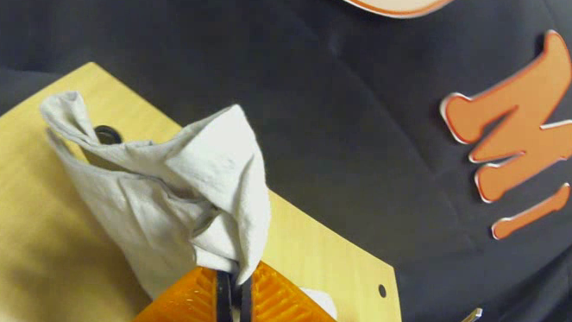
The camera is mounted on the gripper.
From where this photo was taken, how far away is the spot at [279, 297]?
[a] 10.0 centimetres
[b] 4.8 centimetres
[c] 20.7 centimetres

[a] 10.0 centimetres

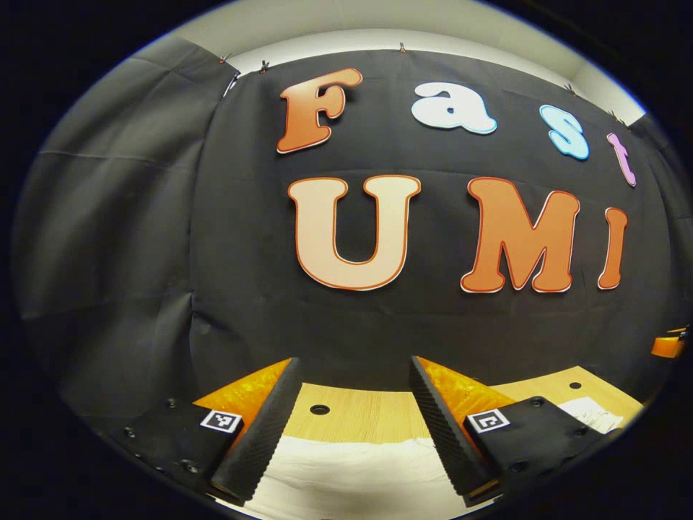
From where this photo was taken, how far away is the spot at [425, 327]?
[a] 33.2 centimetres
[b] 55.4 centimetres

[b] 55.4 centimetres

